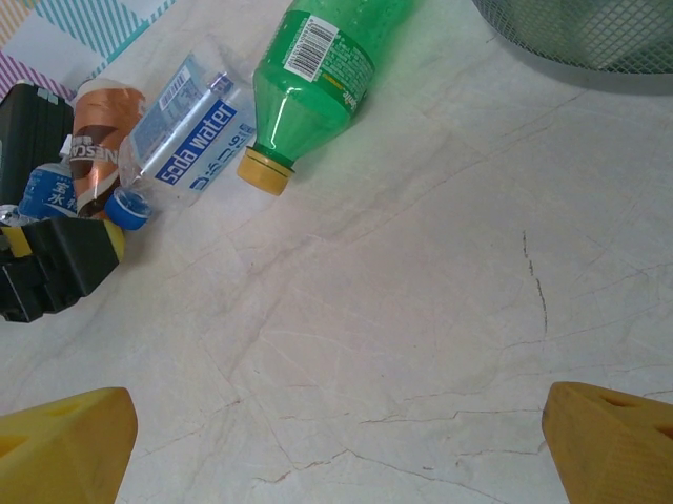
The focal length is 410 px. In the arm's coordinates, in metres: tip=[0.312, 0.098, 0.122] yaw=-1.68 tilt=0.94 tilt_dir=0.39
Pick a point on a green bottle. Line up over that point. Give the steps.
Green bottle: pixel (326, 63)
Spot straight below the gripper: (476, 402)
Error right in the picture ≈ -0.042 m
Error up in the picture ≈ 0.167 m
Picture right, in the arm's axes = (cos(yaw), sin(yaw)) = (cos(-1.68), sin(-1.68)) = (-0.109, -0.994)
Picture up, in the arm's axes = (-sin(yaw), cos(yaw)) = (0.994, -0.109)
Move = error right × picture right + error up × picture up = -0.042 × (-0.109, -0.994) + 0.167 × (0.994, -0.109) = (0.171, 0.024) m
Target = tip + move = (0.312, 0.098) + (0.171, 0.024) = (0.483, 0.122) m
Length of the move = √(0.171² + 0.024²) = 0.173 m
Lined up before the move (within 0.02 m)? 0.173 ≥ 0.02, so no
